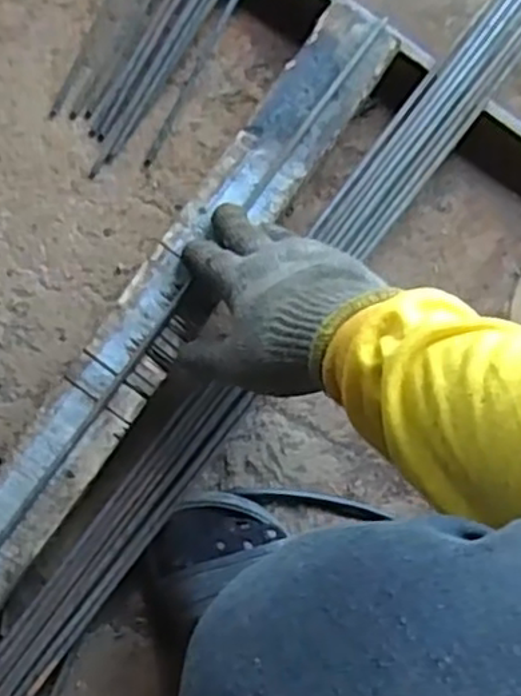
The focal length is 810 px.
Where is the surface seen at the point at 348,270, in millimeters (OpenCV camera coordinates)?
(49, -43, 475)

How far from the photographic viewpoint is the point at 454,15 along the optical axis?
0.686 meters

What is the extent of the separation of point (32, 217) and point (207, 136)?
147 millimetres

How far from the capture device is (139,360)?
554 millimetres

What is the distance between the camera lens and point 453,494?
34.8 cm

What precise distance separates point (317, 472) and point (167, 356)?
14.5 centimetres

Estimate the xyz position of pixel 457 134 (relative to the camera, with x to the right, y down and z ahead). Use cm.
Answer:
(14.3, -15.5, 63.3)

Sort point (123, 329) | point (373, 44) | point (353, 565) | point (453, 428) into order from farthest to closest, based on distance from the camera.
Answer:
1. point (373, 44)
2. point (123, 329)
3. point (453, 428)
4. point (353, 565)

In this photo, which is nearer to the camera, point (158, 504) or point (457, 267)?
point (158, 504)

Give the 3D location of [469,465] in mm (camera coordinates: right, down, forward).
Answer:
(84, 48, 334)

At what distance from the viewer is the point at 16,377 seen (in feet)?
1.927

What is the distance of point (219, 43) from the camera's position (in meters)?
0.649

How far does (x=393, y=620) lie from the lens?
170mm

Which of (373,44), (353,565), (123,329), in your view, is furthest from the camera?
(373,44)

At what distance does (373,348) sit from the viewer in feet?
1.285

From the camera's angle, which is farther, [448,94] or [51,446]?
[448,94]

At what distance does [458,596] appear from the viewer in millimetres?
176

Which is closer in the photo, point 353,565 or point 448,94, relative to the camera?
point 353,565

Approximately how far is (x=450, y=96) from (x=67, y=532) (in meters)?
0.423

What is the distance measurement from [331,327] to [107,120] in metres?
0.302

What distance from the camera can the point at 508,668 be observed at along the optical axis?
0.522 feet

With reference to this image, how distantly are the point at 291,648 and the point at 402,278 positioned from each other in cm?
48.8

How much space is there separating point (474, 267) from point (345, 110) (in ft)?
0.511
